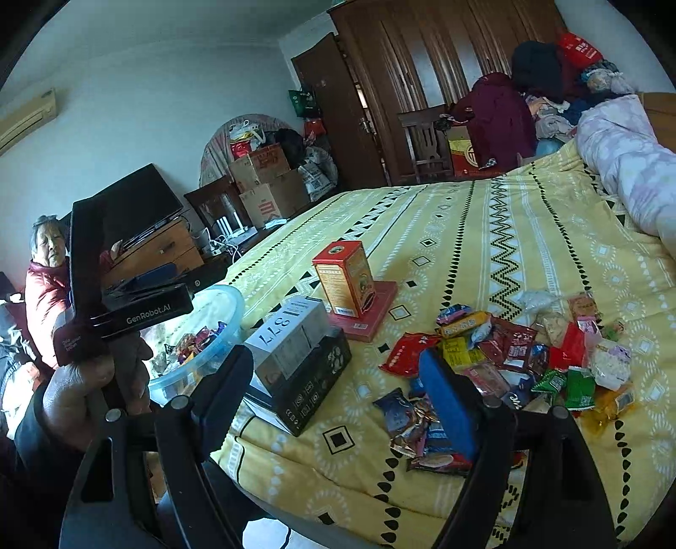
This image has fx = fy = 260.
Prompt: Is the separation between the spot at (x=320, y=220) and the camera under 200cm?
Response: Yes.

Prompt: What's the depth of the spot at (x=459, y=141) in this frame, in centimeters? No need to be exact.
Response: About 137cm.

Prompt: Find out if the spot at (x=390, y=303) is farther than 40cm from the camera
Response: Yes.

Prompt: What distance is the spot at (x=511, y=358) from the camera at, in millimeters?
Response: Approximately 328mm.

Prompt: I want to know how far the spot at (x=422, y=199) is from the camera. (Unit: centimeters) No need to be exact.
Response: The depth is 104cm.

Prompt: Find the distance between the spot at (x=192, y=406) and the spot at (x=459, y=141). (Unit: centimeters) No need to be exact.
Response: roughly 182cm

